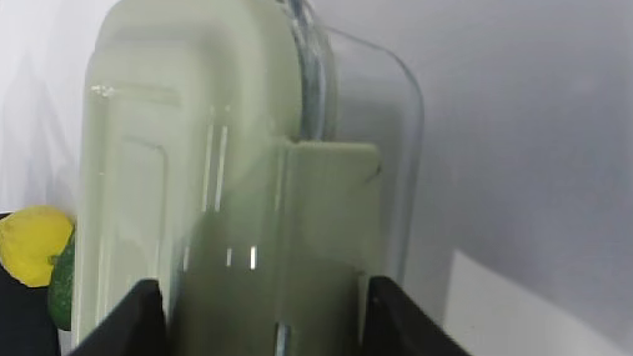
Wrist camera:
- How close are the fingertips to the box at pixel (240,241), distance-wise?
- ~2.7 centimeters
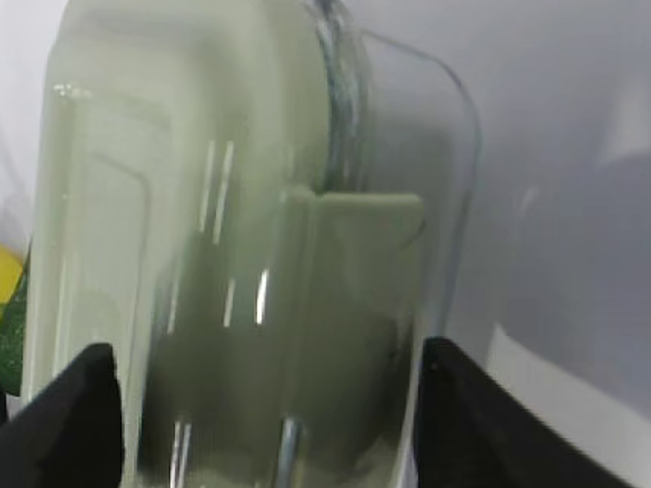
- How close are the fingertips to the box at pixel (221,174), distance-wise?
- ~3.9 centimeters
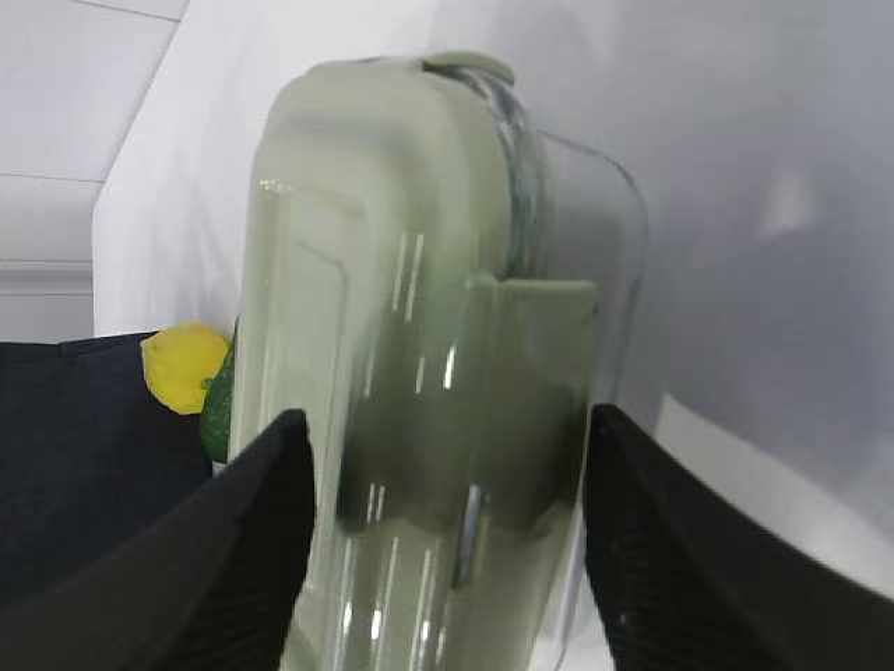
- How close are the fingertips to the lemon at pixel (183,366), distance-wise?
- ~29.2 centimeters
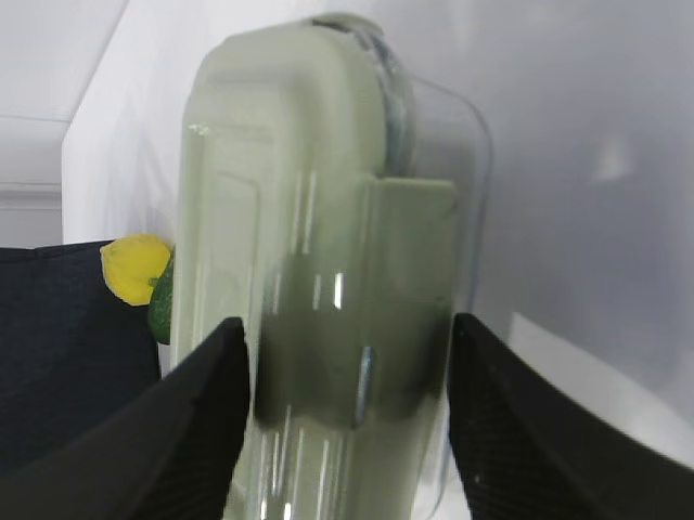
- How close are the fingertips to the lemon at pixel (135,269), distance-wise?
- ~28.1 centimeters
